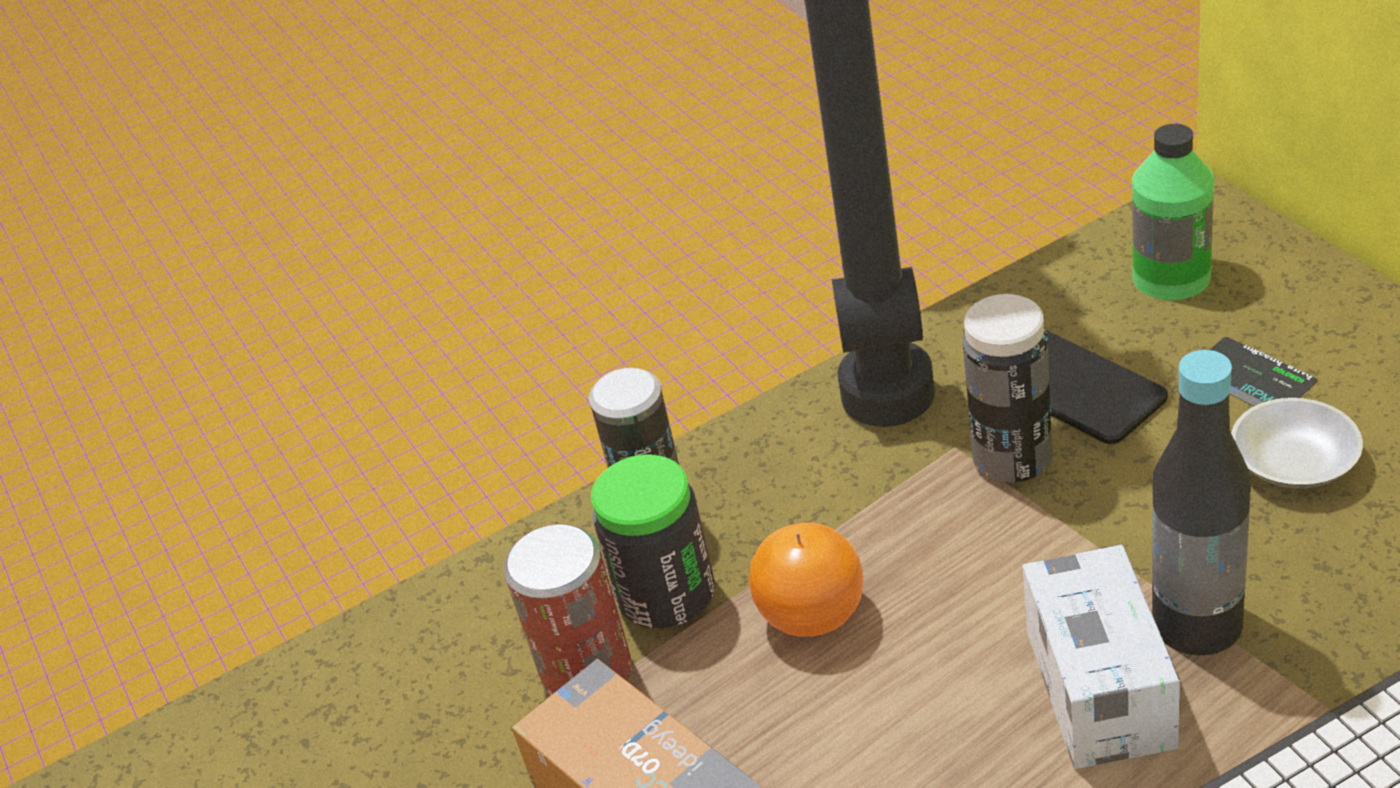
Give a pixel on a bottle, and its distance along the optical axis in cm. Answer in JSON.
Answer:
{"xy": [1201, 516], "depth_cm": 109.9}

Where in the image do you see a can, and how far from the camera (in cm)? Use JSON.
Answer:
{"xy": [565, 604], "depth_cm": 116.6}

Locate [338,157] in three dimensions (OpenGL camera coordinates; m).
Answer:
(-0.736, 0.481, -3.603)

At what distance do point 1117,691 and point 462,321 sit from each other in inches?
85.17

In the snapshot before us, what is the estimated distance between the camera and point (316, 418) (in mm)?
2984

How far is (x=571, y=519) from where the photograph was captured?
54.50 inches

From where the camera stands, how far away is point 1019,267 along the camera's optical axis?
5.011ft

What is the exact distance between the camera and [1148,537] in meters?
1.273

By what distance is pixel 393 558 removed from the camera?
106.30 inches

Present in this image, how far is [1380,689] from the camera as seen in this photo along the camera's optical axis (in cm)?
112.5

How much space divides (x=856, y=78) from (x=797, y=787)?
0.487 m

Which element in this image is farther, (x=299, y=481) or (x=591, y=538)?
(x=299, y=481)

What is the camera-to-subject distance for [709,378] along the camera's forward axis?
2.895 meters

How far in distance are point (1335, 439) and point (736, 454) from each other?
45.1 cm

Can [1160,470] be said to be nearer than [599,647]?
Yes

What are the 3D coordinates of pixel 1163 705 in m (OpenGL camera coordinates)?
(0.288, -0.194, -1.102)

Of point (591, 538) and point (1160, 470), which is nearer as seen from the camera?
point (1160, 470)

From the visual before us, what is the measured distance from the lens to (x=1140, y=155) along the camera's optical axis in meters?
3.160

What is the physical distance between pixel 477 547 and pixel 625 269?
1.812 m
